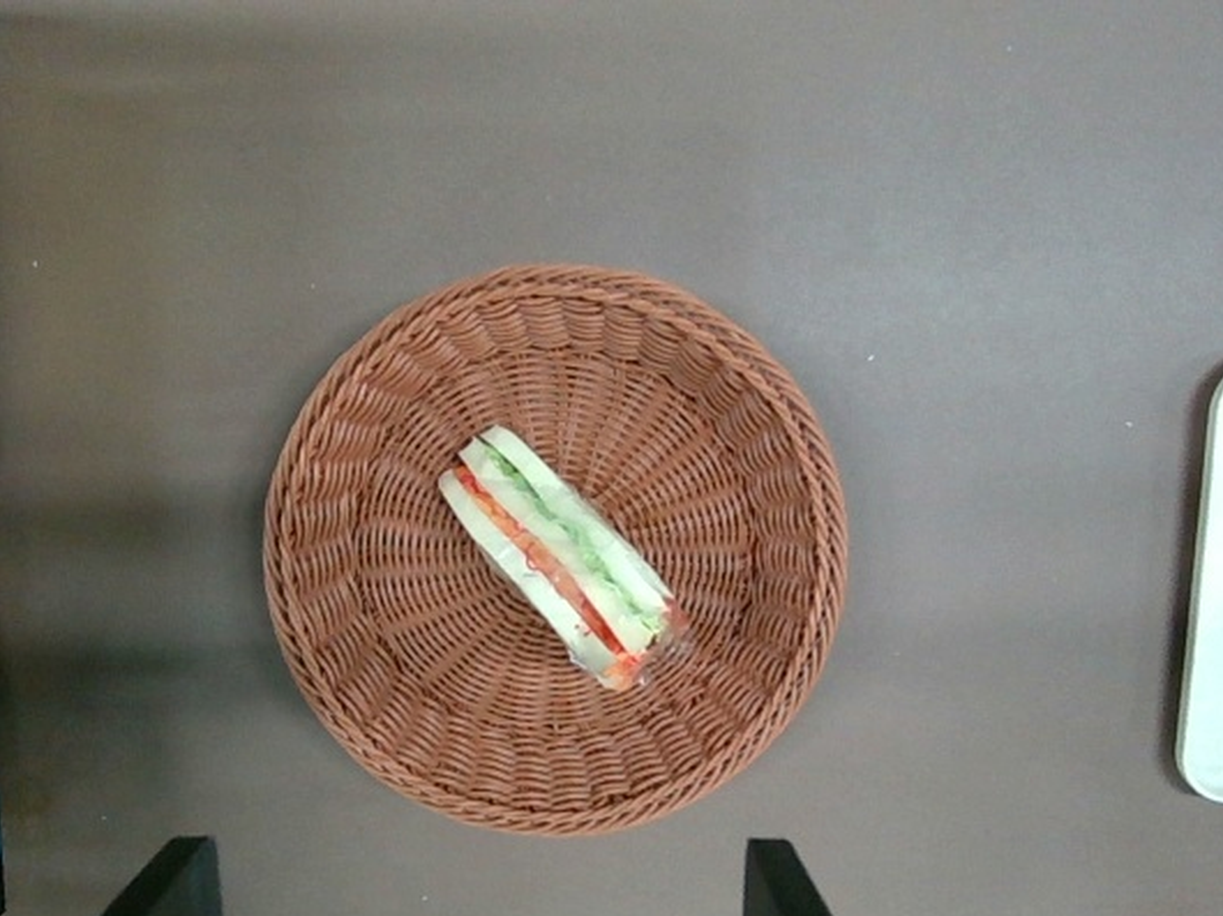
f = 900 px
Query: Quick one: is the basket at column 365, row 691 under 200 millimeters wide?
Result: no
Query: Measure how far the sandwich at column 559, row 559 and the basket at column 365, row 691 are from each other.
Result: 144 millimeters
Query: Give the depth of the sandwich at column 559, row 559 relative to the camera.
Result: 410 millimeters
